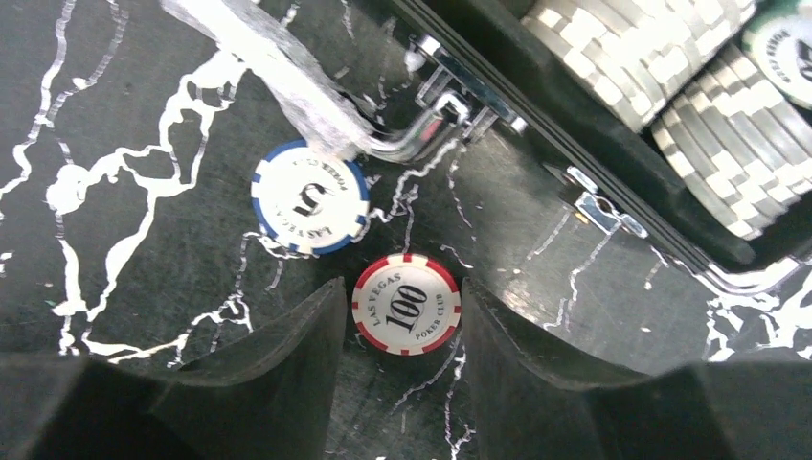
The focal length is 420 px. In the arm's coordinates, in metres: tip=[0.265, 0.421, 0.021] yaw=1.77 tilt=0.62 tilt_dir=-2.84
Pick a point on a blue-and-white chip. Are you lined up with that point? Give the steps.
Blue-and-white chip: at (308, 187)
Going straight down, the gripper lands at: (401, 287)
Gap right in the image ≈ -0.032 m
Gap up in the image ≈ 0.036 m
Image right, in the arm's axes = (cos(yaw), sin(yaw)) = (cos(1.77), sin(1.77)) = (-0.198, 0.980)
Image up, in the arm's axes = (-sin(yaw), cos(yaw)) = (-0.980, -0.198)
Move = gap right × image right + gap up × image up = -0.032 × (-0.198, 0.980) + 0.036 × (-0.980, -0.198) = (-0.029, -0.038) m
New position = tip + move = (0.265, 0.421) + (-0.029, -0.038) = (0.236, 0.383) m
Distance to move = √((-0.029)² + (-0.038)²) = 0.048 m
Lined up (within 0.02 m)? 0.048 ≥ 0.02, so no
